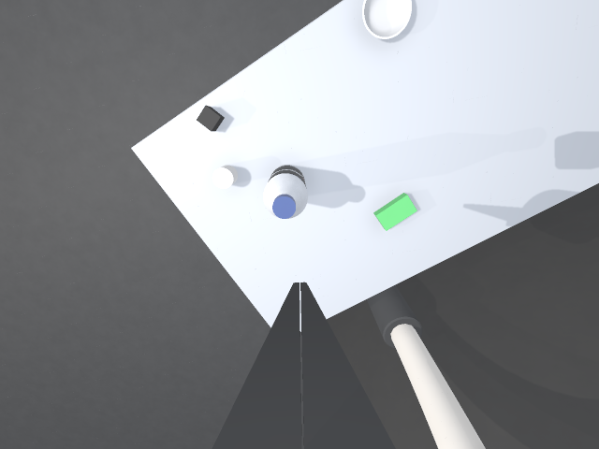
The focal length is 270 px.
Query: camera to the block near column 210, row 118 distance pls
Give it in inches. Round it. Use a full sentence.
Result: Seen from the camera, the block near column 210, row 118 lies at a depth of 18 in.
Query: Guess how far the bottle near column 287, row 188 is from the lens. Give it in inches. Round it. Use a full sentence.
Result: Looking through the camera, the bottle near column 287, row 188 is about 15 in away.
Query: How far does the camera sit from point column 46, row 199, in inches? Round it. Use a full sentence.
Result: Point column 46, row 199 appears at a camera distance of 48 in.
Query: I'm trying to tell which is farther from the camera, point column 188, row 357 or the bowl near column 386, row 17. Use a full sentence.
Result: In this photo, of point column 188, row 357 and the bowl near column 386, row 17, the more distant one is point column 188, row 357.
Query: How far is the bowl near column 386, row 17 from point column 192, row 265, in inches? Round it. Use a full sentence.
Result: The 3D distance between the bowl near column 386, row 17 and point column 192, row 265 comes to 49 in.
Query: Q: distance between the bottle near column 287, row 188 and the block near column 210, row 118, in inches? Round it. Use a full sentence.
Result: distance from the bottle near column 287, row 188 to the block near column 210, row 118 is roughly 8 in
